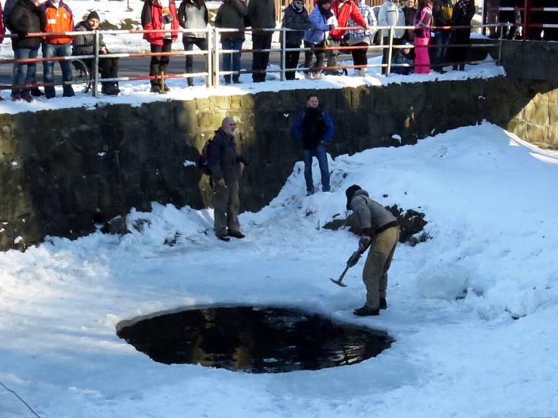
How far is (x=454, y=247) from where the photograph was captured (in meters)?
13.7

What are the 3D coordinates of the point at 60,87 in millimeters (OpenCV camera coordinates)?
(-3592, -1988, 16654)

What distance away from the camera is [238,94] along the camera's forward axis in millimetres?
16349

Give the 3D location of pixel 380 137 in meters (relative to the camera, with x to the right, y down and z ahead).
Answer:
(1.82, -1.28, 18.10)

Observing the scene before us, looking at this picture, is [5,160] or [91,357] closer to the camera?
[91,357]

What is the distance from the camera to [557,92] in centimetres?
2080

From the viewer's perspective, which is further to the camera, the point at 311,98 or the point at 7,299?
the point at 311,98

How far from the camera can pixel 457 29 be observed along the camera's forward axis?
1977 centimetres

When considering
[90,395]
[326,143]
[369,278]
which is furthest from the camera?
[326,143]

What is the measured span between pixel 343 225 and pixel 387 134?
341 centimetres

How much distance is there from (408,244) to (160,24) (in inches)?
210

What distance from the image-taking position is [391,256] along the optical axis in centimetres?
1204

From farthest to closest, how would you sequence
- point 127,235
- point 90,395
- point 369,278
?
point 127,235
point 369,278
point 90,395

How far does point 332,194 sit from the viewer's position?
16.1 m

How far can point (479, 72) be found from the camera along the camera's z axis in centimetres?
1970

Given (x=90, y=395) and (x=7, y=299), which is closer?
(x=90, y=395)

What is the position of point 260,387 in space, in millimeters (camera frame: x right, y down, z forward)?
(-167, 1651, 9369)

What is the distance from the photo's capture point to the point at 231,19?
16897 mm

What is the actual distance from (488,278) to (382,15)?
915cm

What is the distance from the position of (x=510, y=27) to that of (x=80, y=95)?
9.60 m

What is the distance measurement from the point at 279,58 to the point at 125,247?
39.0 feet

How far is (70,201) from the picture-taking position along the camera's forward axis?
47.2ft

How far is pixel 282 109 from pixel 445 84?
12.3 ft
